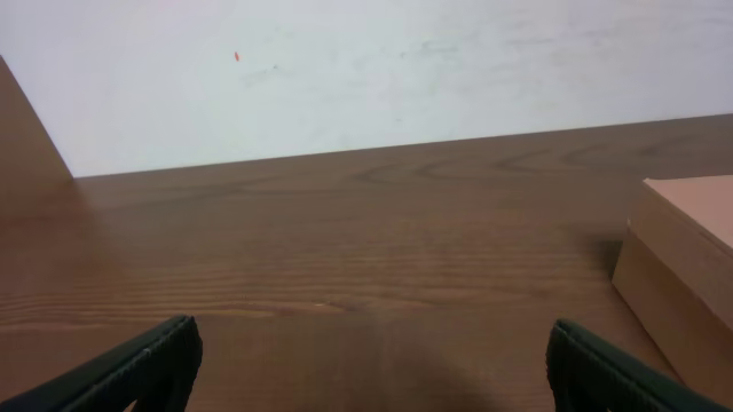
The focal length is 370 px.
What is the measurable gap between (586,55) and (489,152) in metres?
0.193

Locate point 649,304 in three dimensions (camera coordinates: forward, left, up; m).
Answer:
(0.268, -0.204, -0.071)

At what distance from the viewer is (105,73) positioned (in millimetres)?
561

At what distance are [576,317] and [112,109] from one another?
0.693 meters

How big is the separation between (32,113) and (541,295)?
78.4 centimetres

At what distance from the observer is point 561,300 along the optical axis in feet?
1.013

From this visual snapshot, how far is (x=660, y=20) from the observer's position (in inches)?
19.89

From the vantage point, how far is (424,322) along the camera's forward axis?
307 millimetres

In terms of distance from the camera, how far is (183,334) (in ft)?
0.294

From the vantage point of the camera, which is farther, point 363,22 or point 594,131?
point 594,131

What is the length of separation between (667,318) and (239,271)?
1.205 ft

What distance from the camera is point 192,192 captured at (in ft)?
1.843

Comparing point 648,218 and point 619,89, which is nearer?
point 648,218

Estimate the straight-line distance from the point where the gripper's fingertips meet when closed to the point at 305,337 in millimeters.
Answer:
231

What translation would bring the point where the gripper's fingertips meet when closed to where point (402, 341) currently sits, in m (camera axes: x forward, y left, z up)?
(0.198, -0.027, -0.072)

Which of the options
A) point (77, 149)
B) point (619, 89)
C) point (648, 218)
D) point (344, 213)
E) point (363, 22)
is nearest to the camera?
point (648, 218)

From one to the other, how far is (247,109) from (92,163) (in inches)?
12.15

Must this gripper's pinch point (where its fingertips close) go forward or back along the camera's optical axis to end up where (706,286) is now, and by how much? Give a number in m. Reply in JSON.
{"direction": "forward", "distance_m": 0.115}

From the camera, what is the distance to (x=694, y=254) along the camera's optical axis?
22.0 centimetres

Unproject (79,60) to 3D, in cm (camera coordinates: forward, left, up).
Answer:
(55.1, 43.5, 22.0)

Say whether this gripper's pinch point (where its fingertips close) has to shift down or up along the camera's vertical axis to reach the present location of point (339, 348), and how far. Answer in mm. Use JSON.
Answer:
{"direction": "down", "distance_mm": 79}

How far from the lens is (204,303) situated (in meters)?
0.356

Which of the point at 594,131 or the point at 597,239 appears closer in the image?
the point at 597,239

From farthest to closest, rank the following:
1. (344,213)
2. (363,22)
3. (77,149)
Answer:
1. (77,149)
2. (363,22)
3. (344,213)

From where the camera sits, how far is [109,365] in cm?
6.7

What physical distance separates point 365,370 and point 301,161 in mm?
400

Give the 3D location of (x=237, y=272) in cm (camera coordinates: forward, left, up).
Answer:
(39.0, 13.9, -6.9)
